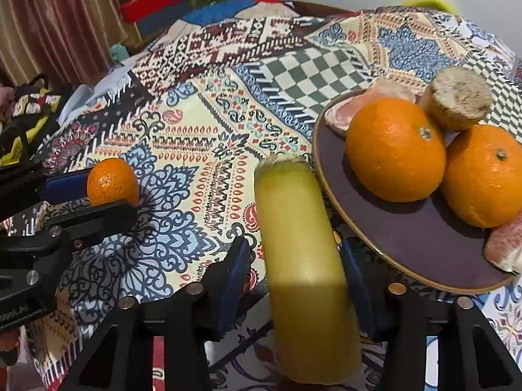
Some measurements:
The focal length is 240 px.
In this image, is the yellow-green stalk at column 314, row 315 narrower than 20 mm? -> no
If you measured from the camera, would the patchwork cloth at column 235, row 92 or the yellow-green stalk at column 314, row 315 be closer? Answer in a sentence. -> The yellow-green stalk is closer to the camera.
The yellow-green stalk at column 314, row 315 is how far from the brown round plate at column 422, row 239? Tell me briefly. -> Just about 81 mm.
